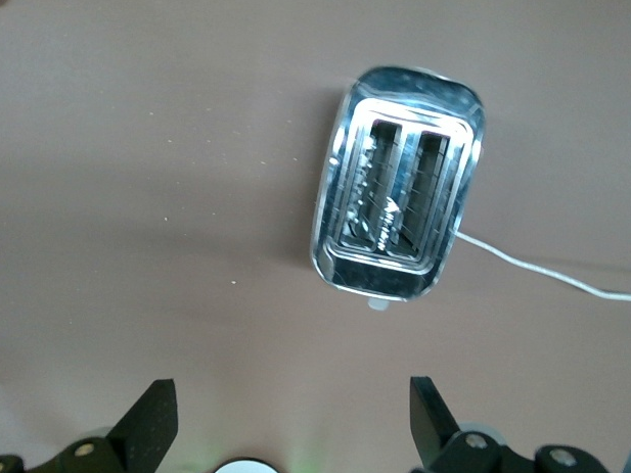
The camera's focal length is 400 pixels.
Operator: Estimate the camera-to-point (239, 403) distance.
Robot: around 68.6 cm
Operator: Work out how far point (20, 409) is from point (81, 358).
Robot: around 15.7 cm
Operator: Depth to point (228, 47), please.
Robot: around 55.5 cm
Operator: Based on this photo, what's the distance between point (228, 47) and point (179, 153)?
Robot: around 16.6 cm
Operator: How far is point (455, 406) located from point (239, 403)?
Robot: around 37.8 cm
